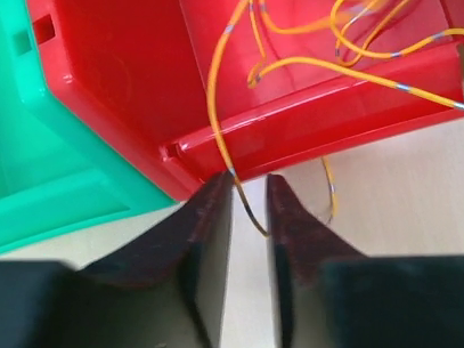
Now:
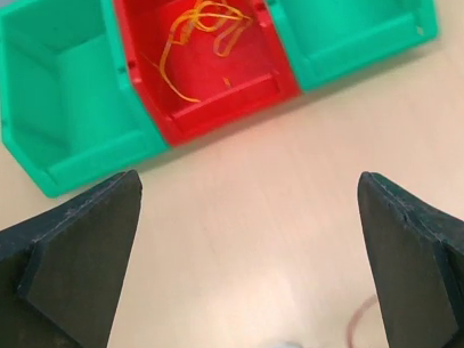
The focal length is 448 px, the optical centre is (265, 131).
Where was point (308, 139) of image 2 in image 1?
[400, 227]
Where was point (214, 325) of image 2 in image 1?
out of view
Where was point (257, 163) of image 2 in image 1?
hidden
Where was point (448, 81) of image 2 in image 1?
out of view
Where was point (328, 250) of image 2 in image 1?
out of view
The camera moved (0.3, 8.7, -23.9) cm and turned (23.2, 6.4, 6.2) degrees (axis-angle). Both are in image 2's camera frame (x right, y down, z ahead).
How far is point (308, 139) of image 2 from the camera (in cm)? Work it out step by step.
Match in image 1: (400, 227)
Lens distortion: small
Without the rotation = (400, 227) rotated by (-23.2, -6.4, -6.2) degrees = (388, 424)
Shift in y = 424 − 139 = 285 px
Pixels from centre = 424 − 131 = 293 px
Depth = (focal length × move down − pixels from centre × move ahead) ÷ shift = (448 × 8.7 − 293 × (-23.9)) ÷ 285 = (3897.6 − (-7002.7)) ÷ 285 = 10900.3 ÷ 285 = 38.2 cm
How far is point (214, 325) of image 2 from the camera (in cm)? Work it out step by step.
Match in image 1: out of view, so can't triangulate
Depth ≈ 34.7 cm
